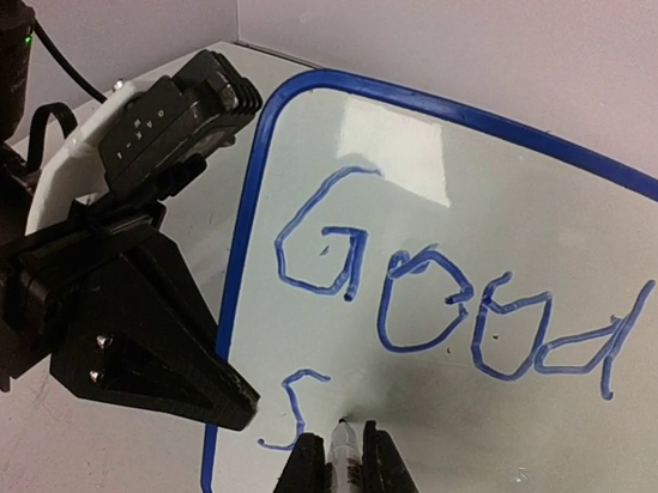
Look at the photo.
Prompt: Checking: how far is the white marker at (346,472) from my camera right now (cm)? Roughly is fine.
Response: 8 cm

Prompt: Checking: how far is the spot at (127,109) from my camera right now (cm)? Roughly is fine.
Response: 11 cm

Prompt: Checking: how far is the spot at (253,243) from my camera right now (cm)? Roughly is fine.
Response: 13 cm

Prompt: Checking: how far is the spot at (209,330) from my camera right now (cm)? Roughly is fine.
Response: 15 cm

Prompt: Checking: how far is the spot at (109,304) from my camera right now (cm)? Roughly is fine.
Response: 13 cm

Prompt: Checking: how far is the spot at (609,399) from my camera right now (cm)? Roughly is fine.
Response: 10 cm

